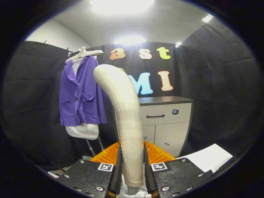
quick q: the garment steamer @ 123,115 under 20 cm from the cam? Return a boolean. True
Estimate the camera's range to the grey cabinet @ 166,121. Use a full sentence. In this image, the depth of the grey cabinet @ 166,121 is roughly 51.8 cm.
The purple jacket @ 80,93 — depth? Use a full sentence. In camera coordinates, the purple jacket @ 80,93 has a depth of 53.2 cm.
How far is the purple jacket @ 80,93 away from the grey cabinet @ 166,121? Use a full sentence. The distance separating the purple jacket @ 80,93 and the grey cabinet @ 166,121 is roughly 59.7 cm.
